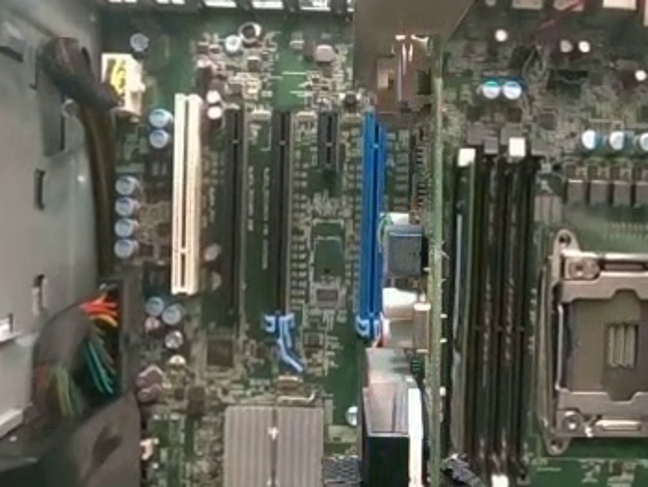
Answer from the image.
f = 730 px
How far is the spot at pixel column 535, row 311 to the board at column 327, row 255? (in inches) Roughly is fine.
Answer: 4 inches
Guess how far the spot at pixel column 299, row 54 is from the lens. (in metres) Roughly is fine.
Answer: 0.33 metres
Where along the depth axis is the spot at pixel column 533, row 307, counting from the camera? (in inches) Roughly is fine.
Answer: 13 inches
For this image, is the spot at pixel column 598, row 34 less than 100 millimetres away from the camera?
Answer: no
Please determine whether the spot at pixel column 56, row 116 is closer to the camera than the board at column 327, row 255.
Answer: yes
